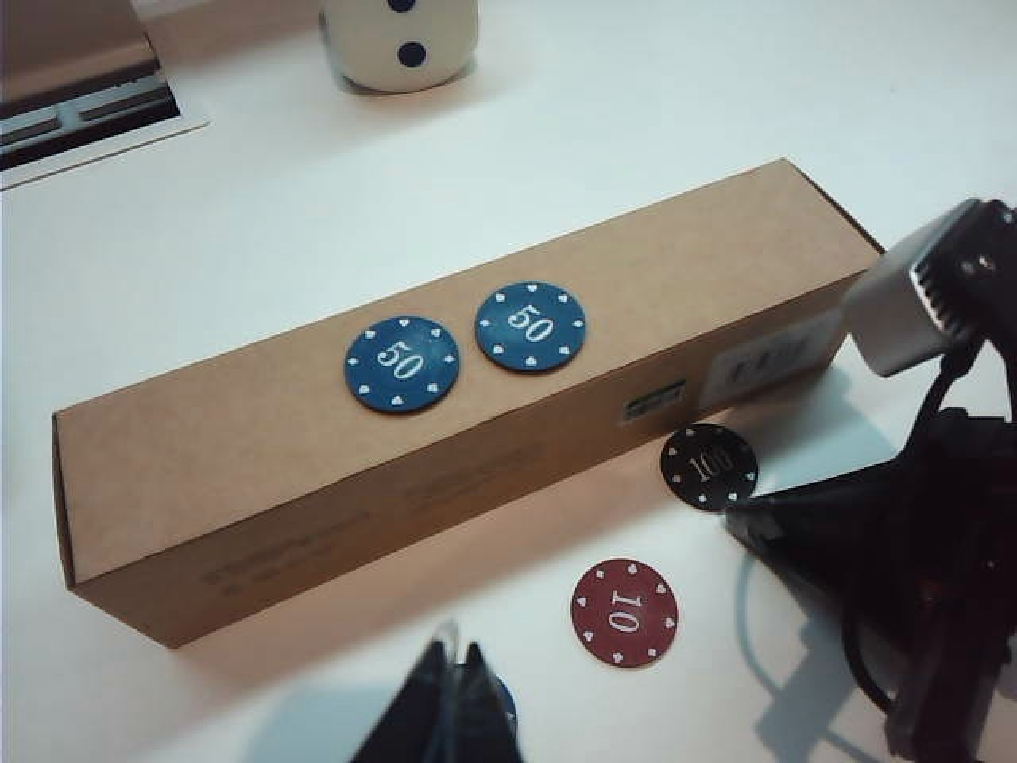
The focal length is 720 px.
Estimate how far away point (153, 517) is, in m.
0.216
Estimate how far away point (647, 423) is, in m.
0.286
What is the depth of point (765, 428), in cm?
30.5
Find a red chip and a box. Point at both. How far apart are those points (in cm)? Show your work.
Red chip: pixel (623, 603), depth ≈ 26.5 cm
Box: pixel (228, 484), depth ≈ 22.1 cm
Gap across the image ≈ 13.7 cm
Depth gap = 26.5 − 22.1 = 4.4 cm
Distance = √(gap across the image² + depth gap²) = √(13.7² + 4.4²) = 14.4 cm
